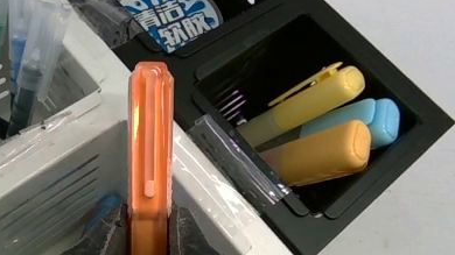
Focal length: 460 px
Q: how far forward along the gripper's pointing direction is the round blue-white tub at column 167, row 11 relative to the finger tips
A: 149 millimetres
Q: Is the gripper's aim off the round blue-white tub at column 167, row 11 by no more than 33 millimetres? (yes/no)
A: yes
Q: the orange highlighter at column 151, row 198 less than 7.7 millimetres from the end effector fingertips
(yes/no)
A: no
